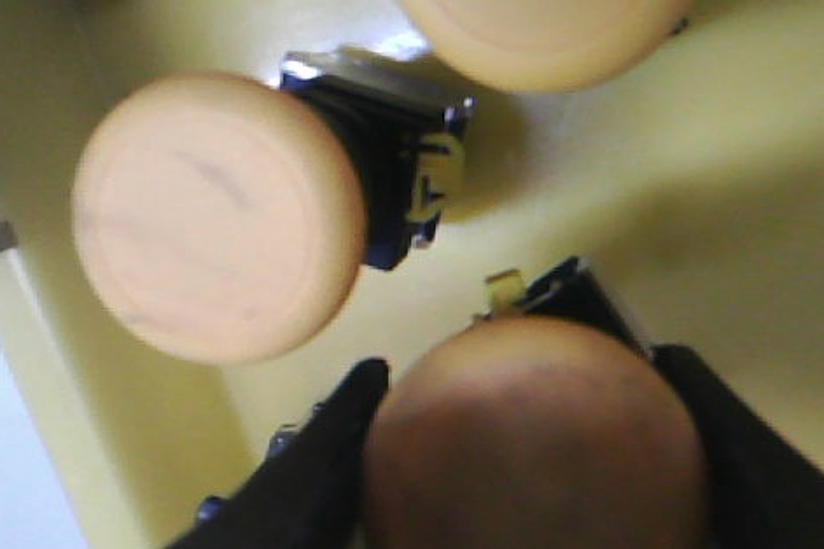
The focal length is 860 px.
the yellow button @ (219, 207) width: 1.5 inches
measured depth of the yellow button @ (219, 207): 4.2 inches
